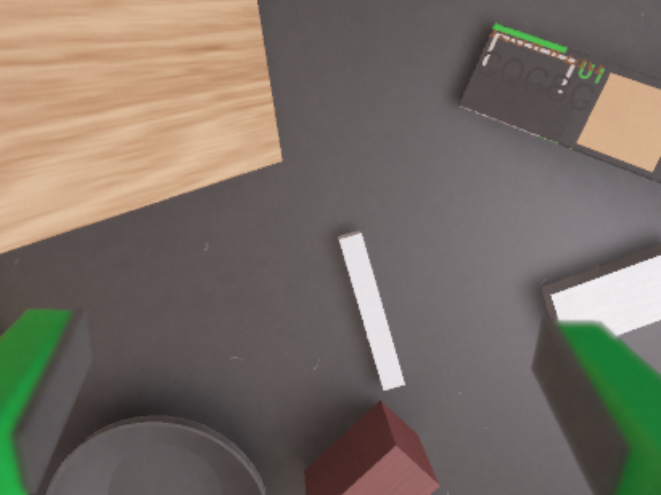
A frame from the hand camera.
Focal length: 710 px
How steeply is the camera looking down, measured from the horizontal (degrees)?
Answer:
76
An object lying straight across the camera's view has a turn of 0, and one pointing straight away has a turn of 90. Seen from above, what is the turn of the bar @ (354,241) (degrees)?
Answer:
74
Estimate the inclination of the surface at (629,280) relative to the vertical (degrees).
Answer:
90
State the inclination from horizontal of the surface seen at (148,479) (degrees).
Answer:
0
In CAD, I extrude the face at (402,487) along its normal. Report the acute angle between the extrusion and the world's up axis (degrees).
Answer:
0
